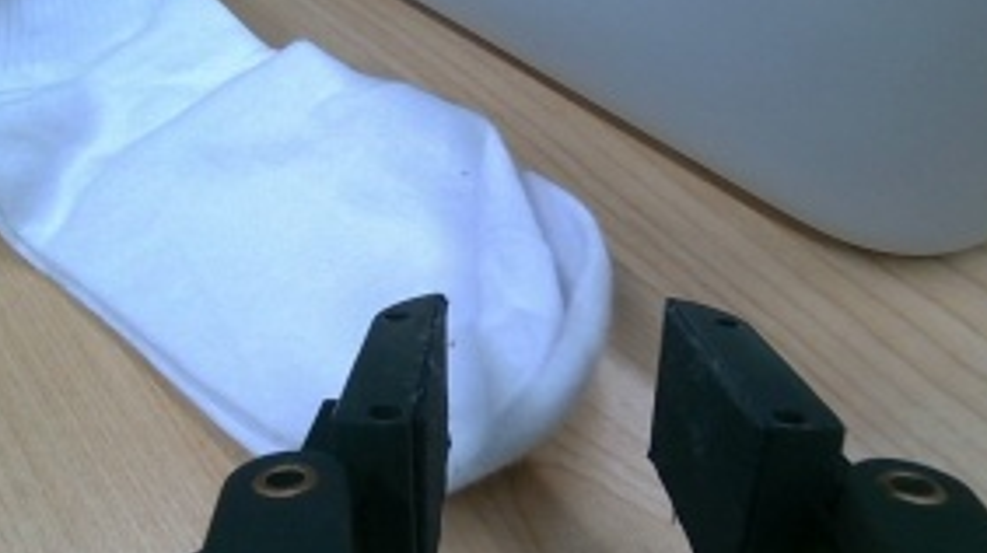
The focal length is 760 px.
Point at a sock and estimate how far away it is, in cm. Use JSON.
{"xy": [243, 190], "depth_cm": 17.5}
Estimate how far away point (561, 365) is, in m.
0.122
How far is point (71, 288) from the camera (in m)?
0.173
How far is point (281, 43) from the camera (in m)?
0.217
